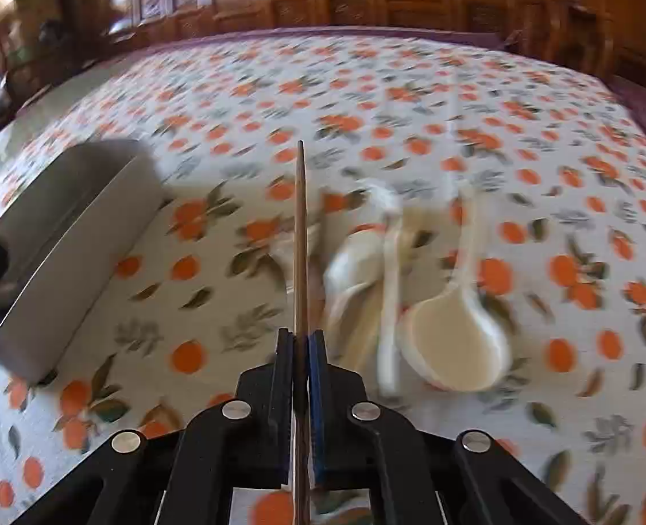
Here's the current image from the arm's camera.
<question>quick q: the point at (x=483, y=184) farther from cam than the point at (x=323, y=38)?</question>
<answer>no</answer>
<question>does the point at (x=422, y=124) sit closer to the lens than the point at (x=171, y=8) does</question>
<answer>yes</answer>
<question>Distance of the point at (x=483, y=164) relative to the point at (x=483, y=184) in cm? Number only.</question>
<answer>3</answer>
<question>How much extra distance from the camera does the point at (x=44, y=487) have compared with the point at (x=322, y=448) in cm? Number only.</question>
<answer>5</answer>
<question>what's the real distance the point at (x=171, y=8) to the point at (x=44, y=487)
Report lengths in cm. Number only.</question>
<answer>172</answer>
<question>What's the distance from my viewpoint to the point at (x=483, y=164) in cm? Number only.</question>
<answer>27</answer>
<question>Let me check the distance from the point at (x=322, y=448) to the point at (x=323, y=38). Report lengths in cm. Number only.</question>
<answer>67</answer>
